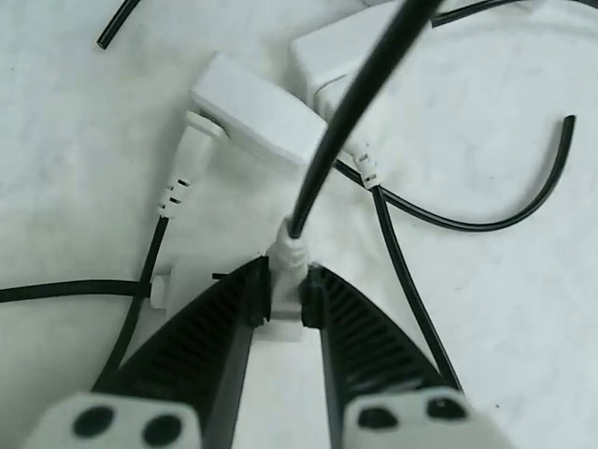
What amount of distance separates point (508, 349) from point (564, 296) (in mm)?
32

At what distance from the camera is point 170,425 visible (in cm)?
7.3

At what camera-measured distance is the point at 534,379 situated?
6.70 inches

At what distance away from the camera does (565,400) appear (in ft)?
0.56

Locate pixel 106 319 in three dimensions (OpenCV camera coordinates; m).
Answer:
(-0.082, 0.038, 0.171)

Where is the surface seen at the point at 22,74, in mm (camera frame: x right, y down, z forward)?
(-123, -65, 182)

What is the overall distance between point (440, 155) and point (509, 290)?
0.205 feet

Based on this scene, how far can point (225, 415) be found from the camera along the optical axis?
9.3 cm

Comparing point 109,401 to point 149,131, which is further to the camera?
point 149,131

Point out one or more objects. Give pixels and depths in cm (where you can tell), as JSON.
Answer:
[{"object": "white table", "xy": [76, 187], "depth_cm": 17.7}, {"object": "small white plug", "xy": [285, 261]}]

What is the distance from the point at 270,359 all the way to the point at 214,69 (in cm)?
11.5

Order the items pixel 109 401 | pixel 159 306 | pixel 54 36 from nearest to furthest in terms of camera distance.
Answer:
pixel 109 401 → pixel 159 306 → pixel 54 36

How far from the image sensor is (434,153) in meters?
0.18

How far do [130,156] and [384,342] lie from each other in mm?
135

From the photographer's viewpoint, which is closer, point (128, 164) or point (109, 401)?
point (109, 401)

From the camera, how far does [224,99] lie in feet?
0.53

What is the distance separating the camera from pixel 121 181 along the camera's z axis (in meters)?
0.18

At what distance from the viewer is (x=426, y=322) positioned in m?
0.17
